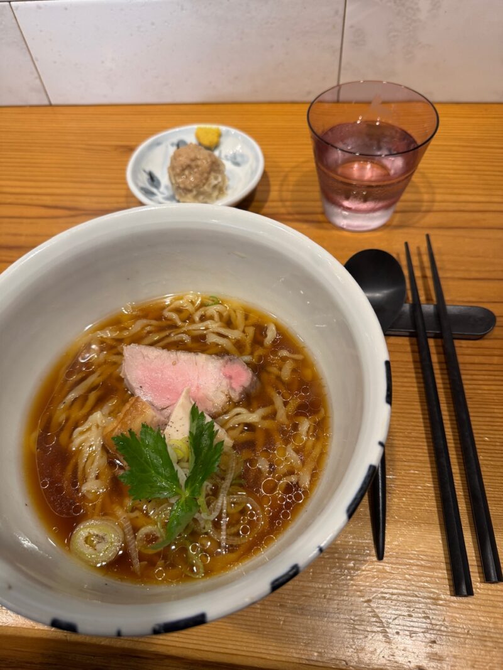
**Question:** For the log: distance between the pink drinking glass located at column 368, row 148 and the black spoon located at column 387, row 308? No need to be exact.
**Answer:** 13 cm

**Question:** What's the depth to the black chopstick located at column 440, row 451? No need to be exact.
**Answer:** 28 cm

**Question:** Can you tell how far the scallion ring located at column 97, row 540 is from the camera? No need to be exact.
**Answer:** 26 cm

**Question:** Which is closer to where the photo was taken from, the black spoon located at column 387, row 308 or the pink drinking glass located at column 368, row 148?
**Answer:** the black spoon

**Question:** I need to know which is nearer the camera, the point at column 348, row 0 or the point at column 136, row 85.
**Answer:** the point at column 348, row 0

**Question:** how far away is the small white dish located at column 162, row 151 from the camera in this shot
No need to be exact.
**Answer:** 44 cm

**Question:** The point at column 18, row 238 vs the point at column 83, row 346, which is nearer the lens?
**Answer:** the point at column 83, row 346

